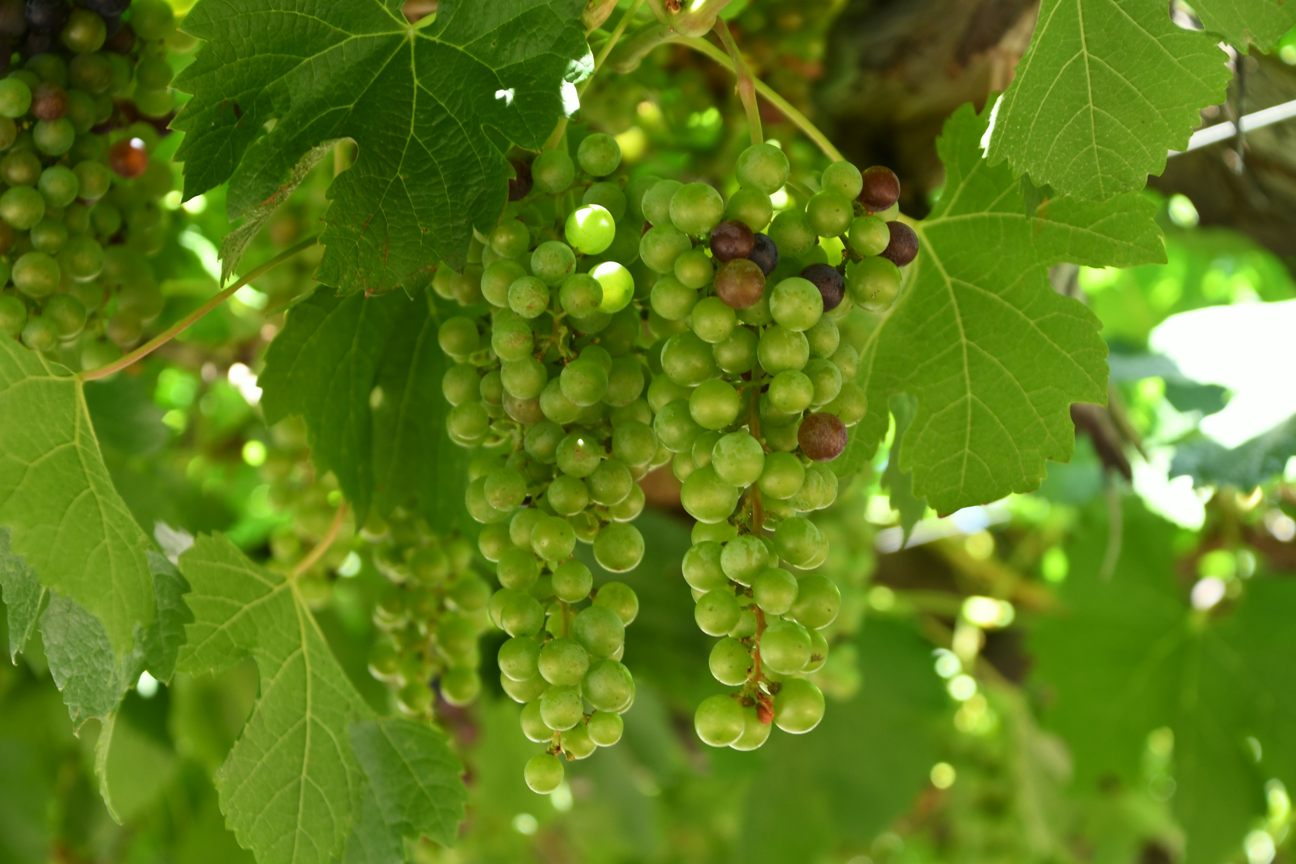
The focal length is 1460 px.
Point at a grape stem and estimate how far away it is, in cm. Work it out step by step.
Location: (193, 315)
Endpoints: (82, 380), (318, 235)
Size in the image = √((318 − 82)² + (380 − 235)²) = 277 px
Real size ≈ 8.0 cm
Depth = focal length × real size / size in the image = 1460 × 8.0 / 277 = 42.2 cm
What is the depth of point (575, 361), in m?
0.38
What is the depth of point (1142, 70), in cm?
38.7
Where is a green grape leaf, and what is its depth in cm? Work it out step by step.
Location: (993, 327)
Endpoints: (942, 513), (985, 120)
Size in the image = √((985 − 942)² + (513 − 120)²) = 395 px
Real size ≈ 11.6 cm
Depth = focal length × real size / size in the image = 1460 × 11.6 / 395 = 42.9 cm
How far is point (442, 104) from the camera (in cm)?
38.8
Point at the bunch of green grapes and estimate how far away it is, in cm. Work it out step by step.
Location: (558, 440)
Endpoints: (552, 151), (558, 783)
Size in the image = √((558 − 552)² + (783 − 151)²) = 632 px
Real size ≈ 16.7 cm
Depth = focal length × real size / size in the image = 1460 × 16.7 / 632 = 38.6 cm
